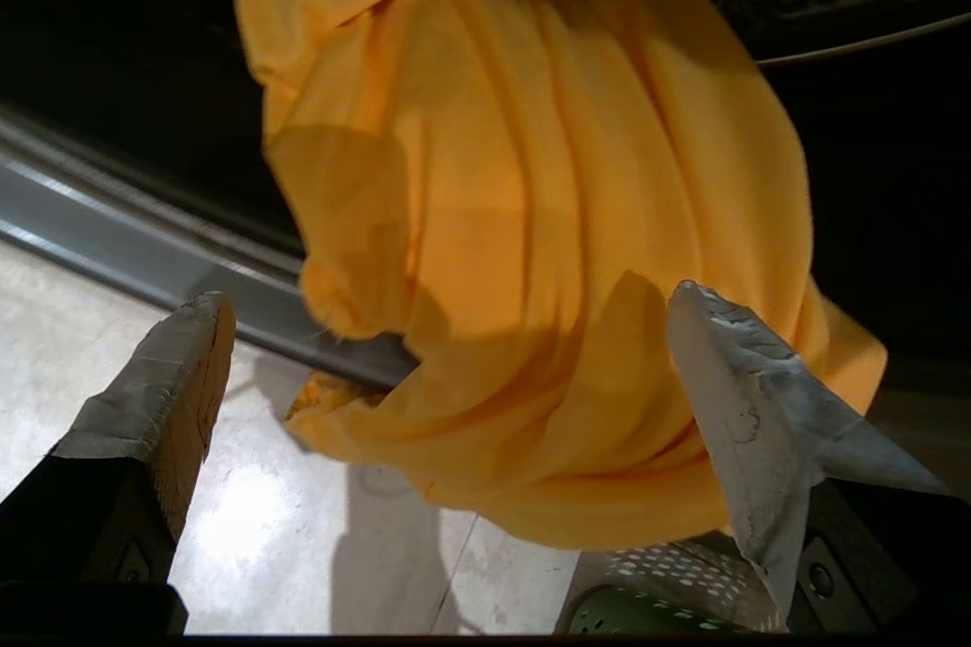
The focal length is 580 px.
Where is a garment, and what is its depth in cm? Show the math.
Position in the image: (526, 226)
Edges: (302, 289), (812, 228)
Size in pixels = √((812 − 302)² + (289 − 228)²) = 514 px
True size ≈ 14.2 cm
Distance = focal length × true size / size in pixels = 580 × 14.2 / 514 = 16.0 cm
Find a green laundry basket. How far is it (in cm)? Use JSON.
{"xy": [616, 619], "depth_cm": 58.8}
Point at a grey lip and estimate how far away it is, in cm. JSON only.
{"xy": [94, 234], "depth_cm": 26.2}
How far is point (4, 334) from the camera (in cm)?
51.2
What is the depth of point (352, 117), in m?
0.187
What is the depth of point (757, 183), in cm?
14.6
